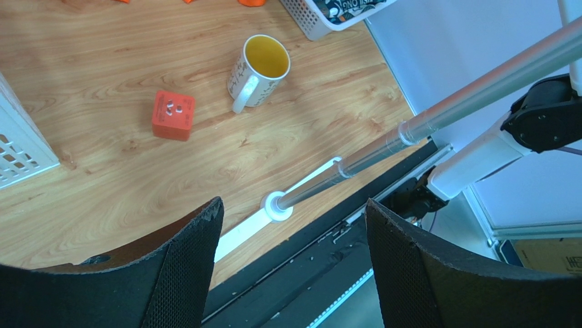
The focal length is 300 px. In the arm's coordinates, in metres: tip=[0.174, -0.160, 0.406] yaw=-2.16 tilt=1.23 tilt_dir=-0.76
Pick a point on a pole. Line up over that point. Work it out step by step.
Pole: pixel (556, 50)
Spot straight below the gripper: (189, 245)
Offset right in the image ≈ 0.127 m
Offset up in the image ≈ 0.086 m
Image right, in the arm's axes = (cos(yaw), sin(yaw)) = (cos(-2.16), sin(-2.16)) = (-0.556, -0.831)
Image up, in the arm's axes = (-sin(yaw), cos(yaw)) = (0.831, -0.556)
Move = offset right × image right + offset up × image up = 0.127 × (-0.556, -0.831) + 0.086 × (0.831, -0.556) = (0.001, -0.153) m
Target = tip + move = (0.174, -0.160) + (0.001, -0.153) = (0.175, -0.313) m
Distance to move = √(0.001² + (-0.153)²) = 0.153 m
Lined up before the move (within 0.02 m)? 0.153 ≥ 0.02, so no
